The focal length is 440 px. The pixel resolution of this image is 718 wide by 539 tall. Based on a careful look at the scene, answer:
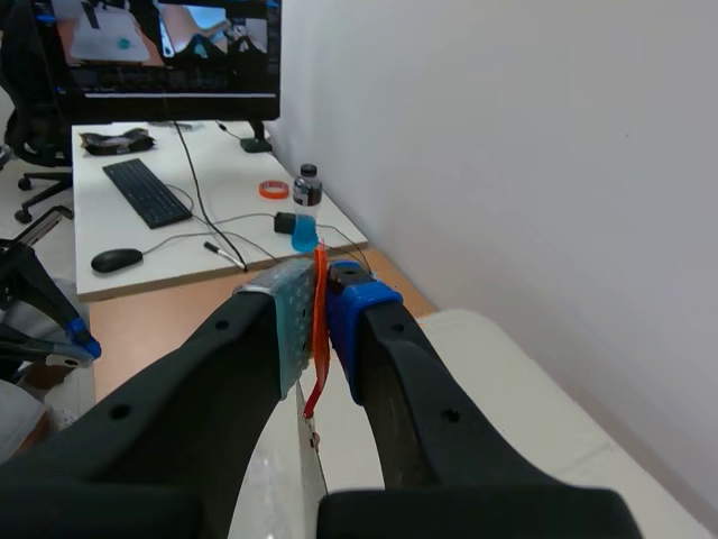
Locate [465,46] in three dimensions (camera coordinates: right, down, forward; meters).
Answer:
(0.179, -0.396, 0.783)

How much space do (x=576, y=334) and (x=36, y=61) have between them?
2.542 m

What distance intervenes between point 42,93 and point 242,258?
1.829 meters

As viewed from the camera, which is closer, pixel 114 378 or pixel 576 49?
pixel 576 49

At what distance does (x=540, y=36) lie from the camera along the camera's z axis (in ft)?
2.139

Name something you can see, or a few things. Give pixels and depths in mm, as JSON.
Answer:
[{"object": "keyboard", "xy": [147, 191], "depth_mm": 1252}, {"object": "monitor", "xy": [168, 57], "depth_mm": 1201}]

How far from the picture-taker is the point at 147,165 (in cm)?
141.4

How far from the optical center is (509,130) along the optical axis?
0.737 metres

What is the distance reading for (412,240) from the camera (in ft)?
3.460

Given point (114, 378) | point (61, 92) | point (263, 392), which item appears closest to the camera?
point (263, 392)

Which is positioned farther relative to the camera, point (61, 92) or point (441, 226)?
point (61, 92)

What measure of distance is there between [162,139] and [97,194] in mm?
438

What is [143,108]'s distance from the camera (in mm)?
1244

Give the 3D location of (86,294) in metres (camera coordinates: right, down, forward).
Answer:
(-0.586, 0.058, 0.915)

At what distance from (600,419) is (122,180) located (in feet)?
4.424

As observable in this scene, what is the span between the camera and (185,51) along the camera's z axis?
1.206 m

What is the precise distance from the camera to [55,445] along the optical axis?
0.057 metres

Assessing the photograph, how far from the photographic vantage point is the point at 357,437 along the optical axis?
491 mm
